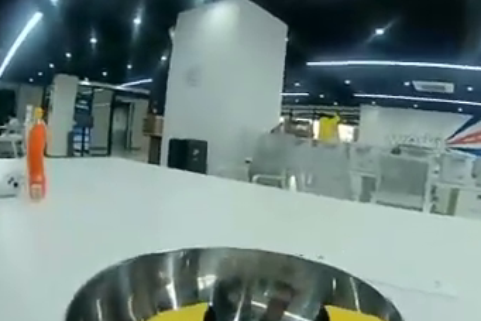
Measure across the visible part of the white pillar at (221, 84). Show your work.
Physical span ≈ 142.4 cm
Edges: (169, 79), (281, 91)
Span in the image = sqrt((281 - 169)^2 + (91 - 79)^2) = 113 px
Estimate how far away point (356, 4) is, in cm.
331.8
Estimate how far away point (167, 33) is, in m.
4.329
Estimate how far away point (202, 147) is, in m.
2.991
